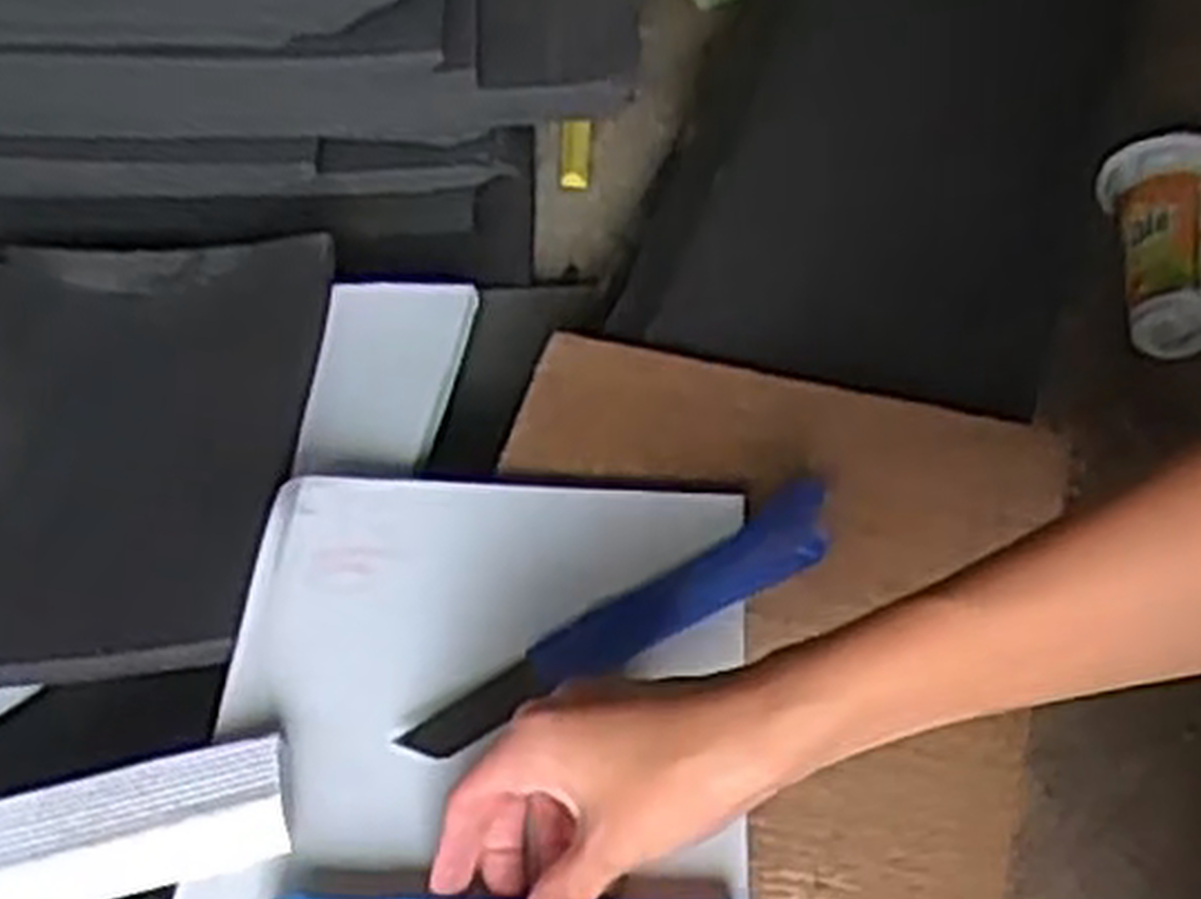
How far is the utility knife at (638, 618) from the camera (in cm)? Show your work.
Edges: (414, 755), (827, 493)
Real size across the line of sight ≈ 17.9 cm
Apparent size = sqrt((827 - 414)^2 + (755 - 493)^2) = 489 px
Focal length ≈ 1550 px
Depth = focal length * real size / apparent size = 1550 * 17.9 / 489 = 56.7 cm
